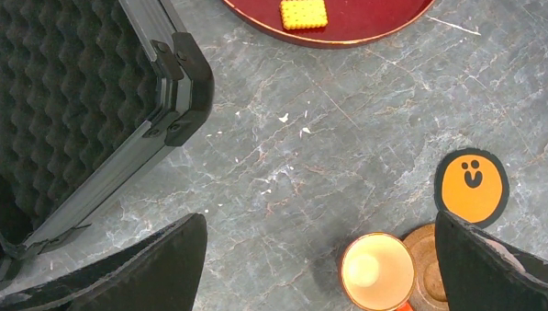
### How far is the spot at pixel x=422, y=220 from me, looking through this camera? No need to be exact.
Approx. 15 inches.

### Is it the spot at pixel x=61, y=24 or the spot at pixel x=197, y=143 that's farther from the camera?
The spot at pixel x=197, y=143.

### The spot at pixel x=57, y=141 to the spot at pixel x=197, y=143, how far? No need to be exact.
Approx. 5 inches.

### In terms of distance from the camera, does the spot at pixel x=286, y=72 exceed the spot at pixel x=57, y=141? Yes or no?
Yes.

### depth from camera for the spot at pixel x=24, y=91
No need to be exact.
Approx. 12 inches.

